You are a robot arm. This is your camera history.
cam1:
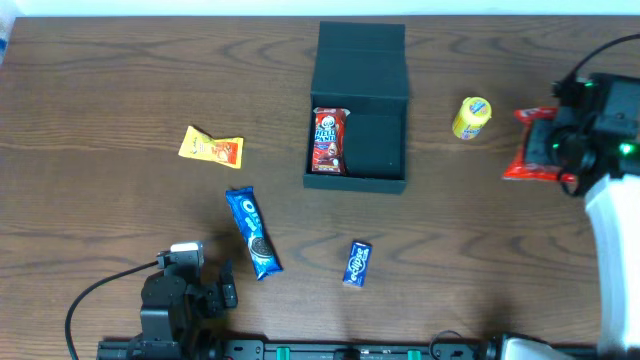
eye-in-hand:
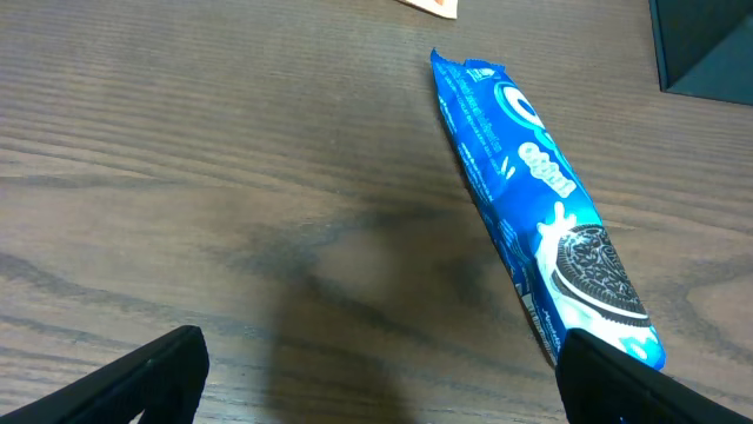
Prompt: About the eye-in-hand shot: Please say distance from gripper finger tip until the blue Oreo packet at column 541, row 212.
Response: 4.3 inches

